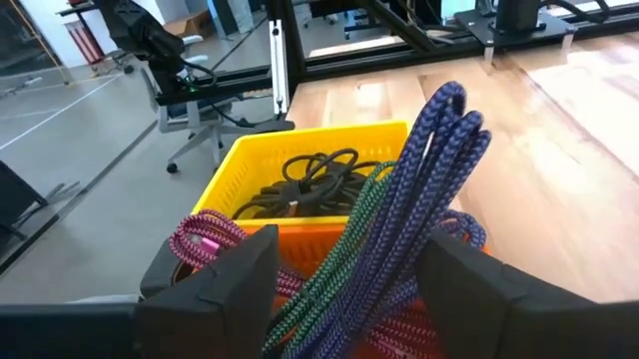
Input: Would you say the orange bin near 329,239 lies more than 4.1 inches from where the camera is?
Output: yes
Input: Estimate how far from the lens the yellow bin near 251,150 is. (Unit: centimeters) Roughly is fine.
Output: 29 centimeters
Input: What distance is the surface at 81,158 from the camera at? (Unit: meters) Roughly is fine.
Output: 2.66 meters
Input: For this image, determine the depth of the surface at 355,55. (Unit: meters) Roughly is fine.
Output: 0.59 meters
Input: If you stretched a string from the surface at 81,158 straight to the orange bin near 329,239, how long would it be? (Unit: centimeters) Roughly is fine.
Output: 317 centimeters
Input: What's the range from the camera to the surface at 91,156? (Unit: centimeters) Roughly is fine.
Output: 264 centimeters
